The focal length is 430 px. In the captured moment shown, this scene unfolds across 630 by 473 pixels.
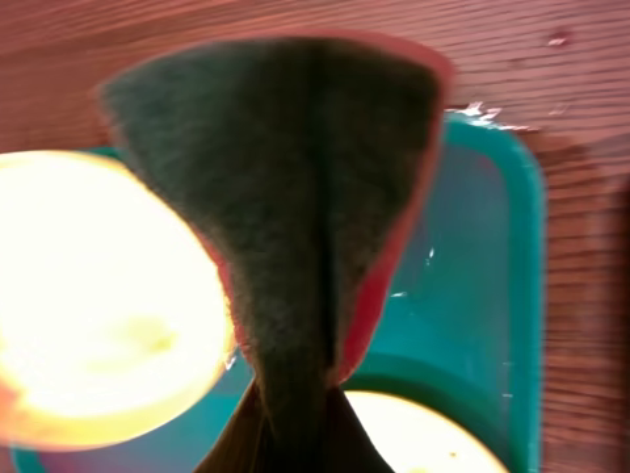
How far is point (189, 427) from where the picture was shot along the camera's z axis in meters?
0.321

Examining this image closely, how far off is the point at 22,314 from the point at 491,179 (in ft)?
0.897

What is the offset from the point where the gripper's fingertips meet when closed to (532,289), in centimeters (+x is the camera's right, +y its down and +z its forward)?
(11.8, -0.7, 13.2)

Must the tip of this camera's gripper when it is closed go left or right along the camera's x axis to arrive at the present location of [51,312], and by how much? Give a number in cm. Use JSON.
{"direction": "left", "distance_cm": 14.8}

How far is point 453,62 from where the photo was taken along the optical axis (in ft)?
0.751

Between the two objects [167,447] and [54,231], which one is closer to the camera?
[54,231]

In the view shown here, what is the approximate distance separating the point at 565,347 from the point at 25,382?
31.3cm

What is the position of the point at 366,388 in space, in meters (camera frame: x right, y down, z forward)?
(0.033, 0.097, 0.275)

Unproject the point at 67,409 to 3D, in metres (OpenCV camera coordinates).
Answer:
(-0.152, 0.106, 0.253)

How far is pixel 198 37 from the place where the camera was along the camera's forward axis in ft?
0.859

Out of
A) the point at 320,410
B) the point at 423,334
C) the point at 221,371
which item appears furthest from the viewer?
the point at 221,371

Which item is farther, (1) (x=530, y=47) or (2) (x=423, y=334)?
(2) (x=423, y=334)

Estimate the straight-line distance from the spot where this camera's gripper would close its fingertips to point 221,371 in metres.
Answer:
0.224

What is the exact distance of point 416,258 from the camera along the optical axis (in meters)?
0.251

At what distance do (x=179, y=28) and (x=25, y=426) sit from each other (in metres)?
0.264

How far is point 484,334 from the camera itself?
0.249 meters

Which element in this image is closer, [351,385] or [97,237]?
[97,237]

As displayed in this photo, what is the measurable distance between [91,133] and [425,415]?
0.296 m

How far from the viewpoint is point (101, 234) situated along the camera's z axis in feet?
0.745

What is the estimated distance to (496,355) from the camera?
25.0 cm

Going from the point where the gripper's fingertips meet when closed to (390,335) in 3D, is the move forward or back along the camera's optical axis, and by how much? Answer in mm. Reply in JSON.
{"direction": "forward", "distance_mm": 169}

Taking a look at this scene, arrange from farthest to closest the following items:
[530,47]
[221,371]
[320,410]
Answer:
[221,371] > [530,47] > [320,410]

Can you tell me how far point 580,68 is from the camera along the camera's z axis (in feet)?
0.706

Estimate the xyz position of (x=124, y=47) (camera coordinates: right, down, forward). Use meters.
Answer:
(-0.128, -0.126, 0.276)

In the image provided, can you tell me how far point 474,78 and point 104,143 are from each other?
244mm

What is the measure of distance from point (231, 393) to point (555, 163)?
9.86 inches

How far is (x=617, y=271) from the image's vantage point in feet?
0.748
